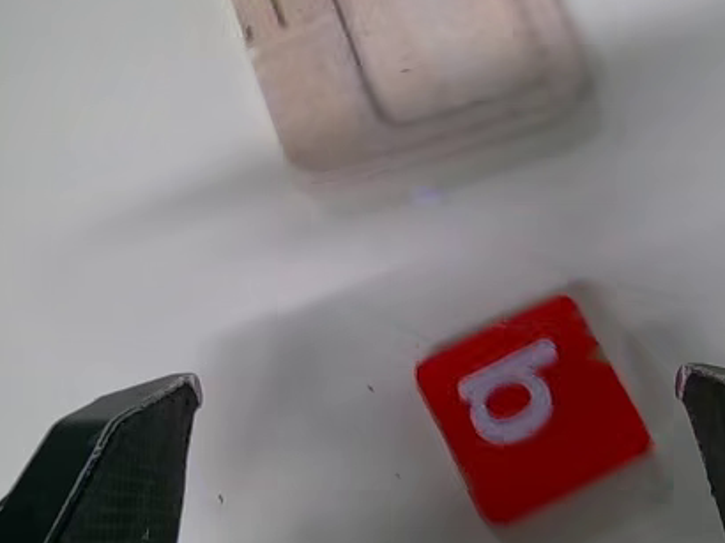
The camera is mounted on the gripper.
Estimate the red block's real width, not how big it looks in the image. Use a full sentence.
Edge to edge, the red block spans 31 millimetres.
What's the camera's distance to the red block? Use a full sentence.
The red block appears at a camera distance of 119 millimetres.
